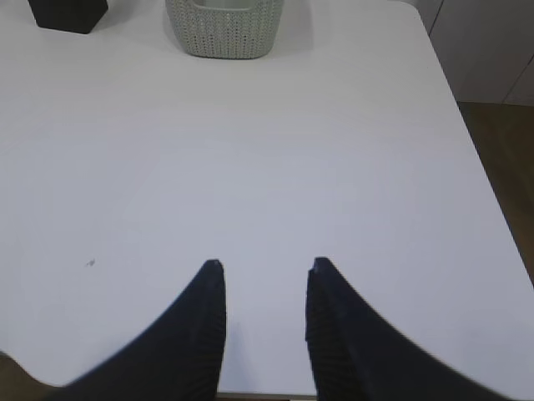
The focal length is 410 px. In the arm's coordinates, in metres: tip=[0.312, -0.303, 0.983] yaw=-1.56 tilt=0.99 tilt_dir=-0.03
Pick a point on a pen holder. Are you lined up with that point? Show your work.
Pen holder: at (212, 28)
Where the gripper would land, going straight down: (242, 376)
Offset right in the picture ≈ -0.043 m
Offset up in the picture ≈ 0.386 m
Picture right, in the arm's axes = (cos(yaw), sin(yaw)) = (cos(-1.56), sin(-1.56)) = (0.011, -1.000)
Picture up, in the arm's axes = (-sin(yaw), cos(yaw)) = (1.000, 0.011)
Move = offset right × picture right + offset up × picture up = -0.043 × (0.011, -1.000) + 0.386 × (1.000, 0.011) = (0.386, 0.047) m
New position = tip + move = (0.312, -0.303) + (0.386, 0.047) = (0.698, -0.256) m
Distance to move = √(0.386² + 0.047²) = 0.389 m
Lined up (within 0.02 m)? 0.389 ≥ 0.02, so no
